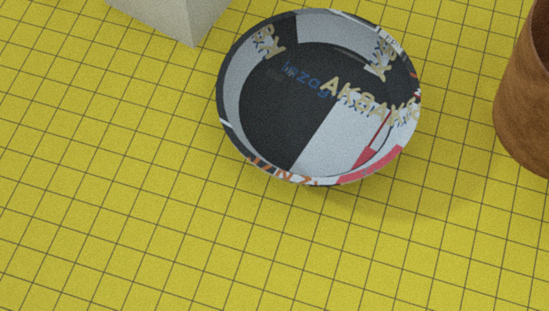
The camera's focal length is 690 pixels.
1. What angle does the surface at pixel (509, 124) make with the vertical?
5 degrees
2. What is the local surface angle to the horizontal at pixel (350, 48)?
55 degrees
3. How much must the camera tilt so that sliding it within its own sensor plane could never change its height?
26 degrees
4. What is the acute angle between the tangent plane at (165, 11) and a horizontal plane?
90 degrees
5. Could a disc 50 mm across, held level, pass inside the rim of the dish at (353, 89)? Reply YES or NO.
YES
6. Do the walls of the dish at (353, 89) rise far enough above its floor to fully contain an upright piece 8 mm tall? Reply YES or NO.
YES
